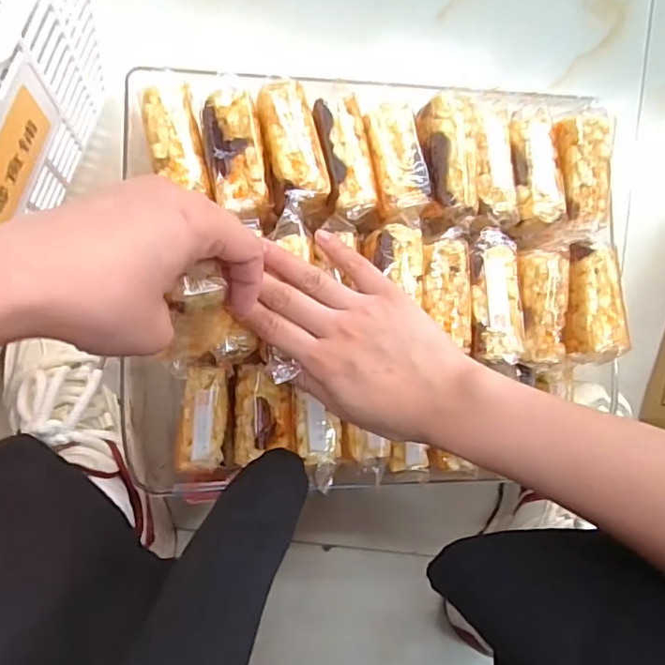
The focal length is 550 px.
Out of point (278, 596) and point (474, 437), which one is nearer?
point (474, 437)

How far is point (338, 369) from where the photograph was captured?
31.8cm

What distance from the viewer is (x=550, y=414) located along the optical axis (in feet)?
0.915

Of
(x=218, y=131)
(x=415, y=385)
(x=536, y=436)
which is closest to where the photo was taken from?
(x=536, y=436)

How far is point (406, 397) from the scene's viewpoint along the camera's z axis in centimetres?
30.6

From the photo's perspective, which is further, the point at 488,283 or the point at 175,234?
the point at 488,283

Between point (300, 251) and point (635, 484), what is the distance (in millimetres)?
220

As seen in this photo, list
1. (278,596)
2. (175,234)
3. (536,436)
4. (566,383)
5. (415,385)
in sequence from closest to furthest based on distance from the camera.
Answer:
(175,234) < (536,436) < (415,385) < (566,383) < (278,596)

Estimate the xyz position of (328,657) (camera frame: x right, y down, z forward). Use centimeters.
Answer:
(-0.3, 29.0, 49.5)

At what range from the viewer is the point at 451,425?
295 mm

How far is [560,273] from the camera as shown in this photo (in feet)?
1.224

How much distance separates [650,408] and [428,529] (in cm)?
24.2

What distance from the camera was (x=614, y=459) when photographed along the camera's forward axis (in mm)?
257

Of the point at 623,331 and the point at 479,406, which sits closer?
the point at 479,406

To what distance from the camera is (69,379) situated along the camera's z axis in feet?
1.320

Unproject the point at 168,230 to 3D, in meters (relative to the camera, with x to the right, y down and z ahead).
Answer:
(-0.066, -0.041, 0.220)

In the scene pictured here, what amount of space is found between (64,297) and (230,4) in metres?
0.444

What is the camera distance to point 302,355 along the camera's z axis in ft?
1.057

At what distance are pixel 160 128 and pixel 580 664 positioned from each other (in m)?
0.361

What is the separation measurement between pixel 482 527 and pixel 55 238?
0.457 metres

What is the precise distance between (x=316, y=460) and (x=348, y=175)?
198mm

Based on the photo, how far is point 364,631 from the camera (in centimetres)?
50.1

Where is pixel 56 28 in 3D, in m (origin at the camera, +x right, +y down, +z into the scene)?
(-0.166, -0.183, 0.329)
